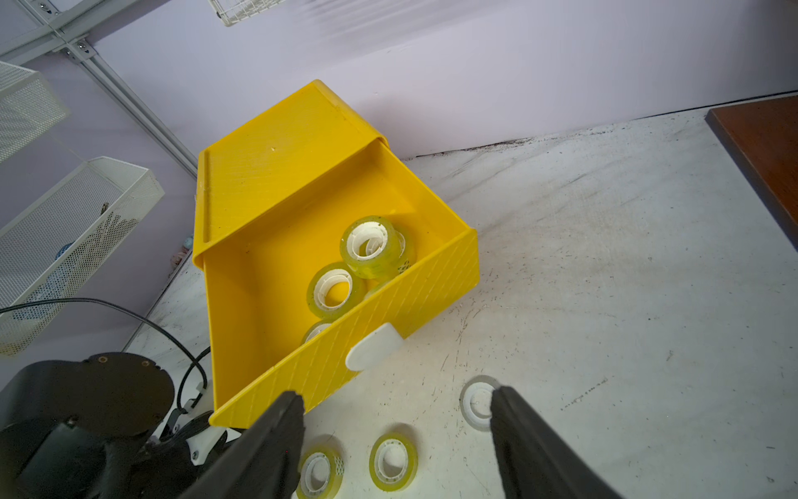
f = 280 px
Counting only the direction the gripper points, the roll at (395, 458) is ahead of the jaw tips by 4.2 inches.
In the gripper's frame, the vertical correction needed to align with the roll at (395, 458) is 9.2 inches down.
